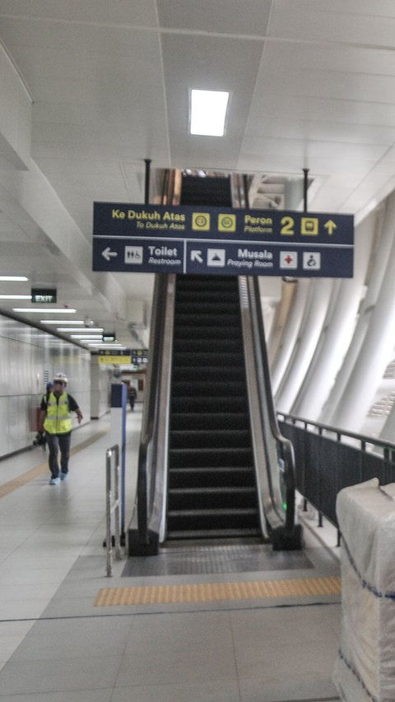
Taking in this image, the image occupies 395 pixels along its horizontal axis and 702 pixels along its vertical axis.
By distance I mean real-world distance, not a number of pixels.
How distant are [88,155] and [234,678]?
191 inches

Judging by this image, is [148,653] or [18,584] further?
[18,584]

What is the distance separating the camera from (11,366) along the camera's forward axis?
38.0 ft

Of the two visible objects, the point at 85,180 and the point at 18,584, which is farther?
the point at 85,180

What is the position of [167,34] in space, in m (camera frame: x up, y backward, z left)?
(2.18, -3.34, 0.21)

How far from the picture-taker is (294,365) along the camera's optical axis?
18.1 m

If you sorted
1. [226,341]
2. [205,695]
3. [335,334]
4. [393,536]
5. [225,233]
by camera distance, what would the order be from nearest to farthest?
[393,536] < [205,695] < [225,233] < [226,341] < [335,334]

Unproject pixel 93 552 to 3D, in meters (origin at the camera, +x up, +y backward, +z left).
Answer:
(-2.04, -4.93, 1.05)

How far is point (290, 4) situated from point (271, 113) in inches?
51.7

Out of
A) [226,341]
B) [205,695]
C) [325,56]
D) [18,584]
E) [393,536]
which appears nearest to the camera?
[393,536]

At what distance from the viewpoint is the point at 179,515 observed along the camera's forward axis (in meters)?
5.50

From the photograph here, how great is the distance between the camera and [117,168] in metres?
5.57

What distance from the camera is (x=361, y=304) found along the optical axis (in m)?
12.1

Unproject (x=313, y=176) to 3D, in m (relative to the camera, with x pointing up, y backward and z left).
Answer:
(2.08, -5.80, -1.39)

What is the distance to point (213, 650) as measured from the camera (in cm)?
310

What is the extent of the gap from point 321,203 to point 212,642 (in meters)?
5.60

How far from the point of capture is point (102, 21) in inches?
127

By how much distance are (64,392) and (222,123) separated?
218 inches

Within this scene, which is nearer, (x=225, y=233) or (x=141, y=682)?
(x=141, y=682)

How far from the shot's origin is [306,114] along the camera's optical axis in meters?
4.36

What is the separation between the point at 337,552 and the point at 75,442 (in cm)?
1095

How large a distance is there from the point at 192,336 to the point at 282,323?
1701 cm

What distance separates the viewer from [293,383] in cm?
1825
